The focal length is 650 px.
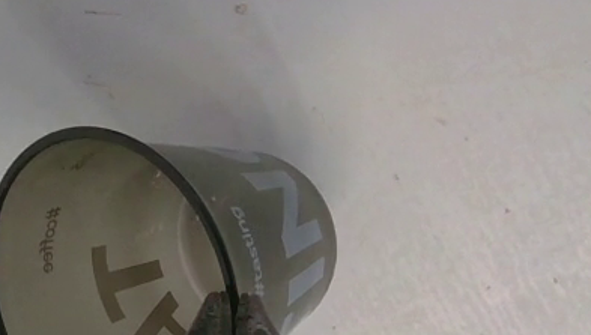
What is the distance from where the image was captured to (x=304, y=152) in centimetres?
25.9

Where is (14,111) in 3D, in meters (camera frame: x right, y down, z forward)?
(-0.125, -0.025, 0.279)

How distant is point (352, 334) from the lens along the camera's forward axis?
0.272 metres

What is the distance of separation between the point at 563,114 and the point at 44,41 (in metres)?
0.205

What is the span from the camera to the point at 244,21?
0.252m

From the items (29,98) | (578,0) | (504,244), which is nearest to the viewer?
(578,0)

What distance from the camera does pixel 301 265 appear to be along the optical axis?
19.1 cm

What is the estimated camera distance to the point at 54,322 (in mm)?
185

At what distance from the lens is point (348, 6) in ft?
0.801

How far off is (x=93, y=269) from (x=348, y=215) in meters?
0.105

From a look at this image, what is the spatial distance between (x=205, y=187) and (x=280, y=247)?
0.107 feet

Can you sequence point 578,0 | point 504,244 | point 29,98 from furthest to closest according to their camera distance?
point 29,98
point 504,244
point 578,0

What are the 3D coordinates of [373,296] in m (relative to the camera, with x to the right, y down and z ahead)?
(0.032, 0.054, 0.266)

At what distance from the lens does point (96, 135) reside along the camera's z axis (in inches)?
6.21

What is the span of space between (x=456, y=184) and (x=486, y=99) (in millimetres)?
33

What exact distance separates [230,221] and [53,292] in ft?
0.232

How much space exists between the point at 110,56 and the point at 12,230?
0.109 metres

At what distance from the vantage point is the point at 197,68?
0.851 feet

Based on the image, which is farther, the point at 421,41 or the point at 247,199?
the point at 421,41

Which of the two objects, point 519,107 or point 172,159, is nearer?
point 172,159

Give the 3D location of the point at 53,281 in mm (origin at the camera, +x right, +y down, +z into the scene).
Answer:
(-73, 35, 188)

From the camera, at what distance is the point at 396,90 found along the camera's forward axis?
24.7cm

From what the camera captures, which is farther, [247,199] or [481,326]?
[481,326]
